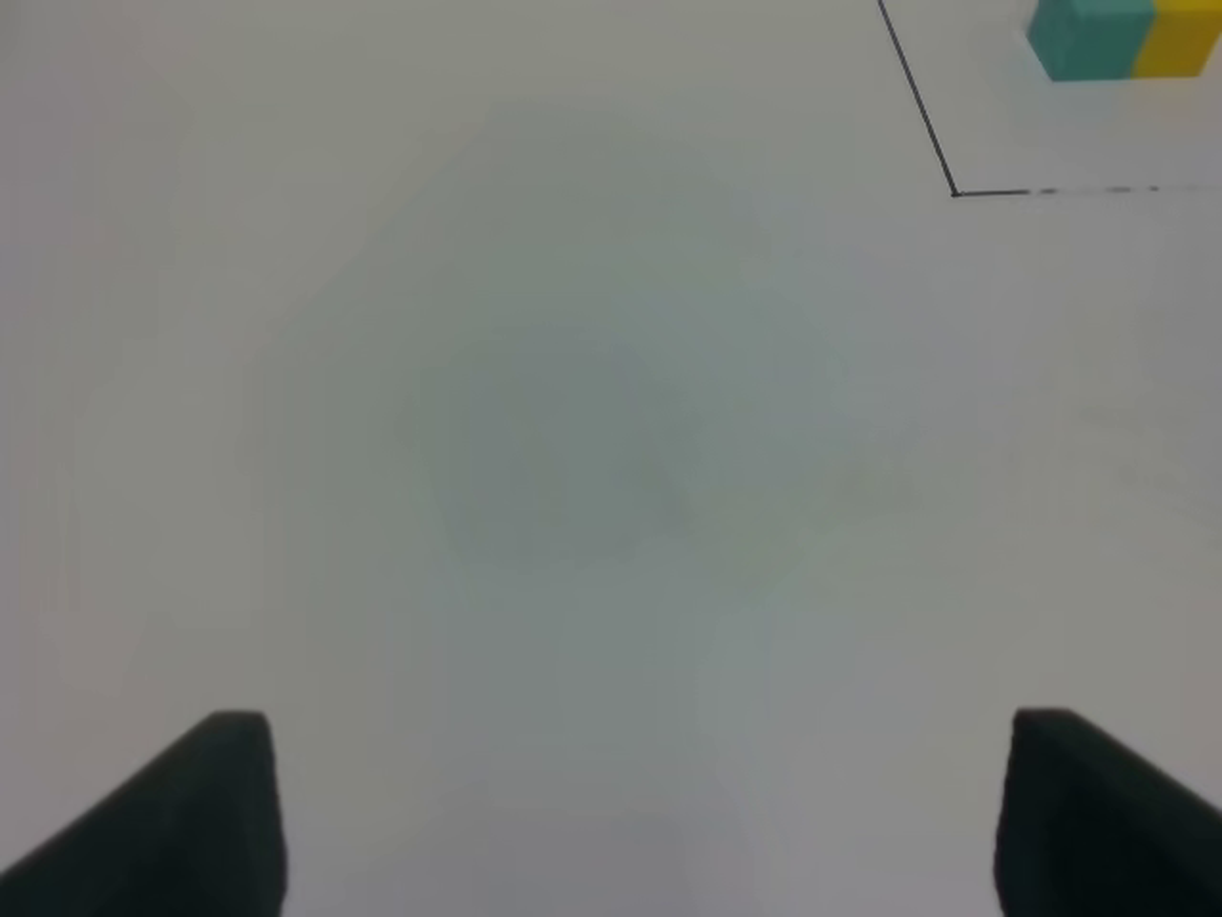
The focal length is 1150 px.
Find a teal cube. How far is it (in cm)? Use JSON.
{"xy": [1083, 39], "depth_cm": 56.2}
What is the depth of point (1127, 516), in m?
0.43
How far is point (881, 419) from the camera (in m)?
0.45
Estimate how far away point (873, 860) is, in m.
0.35
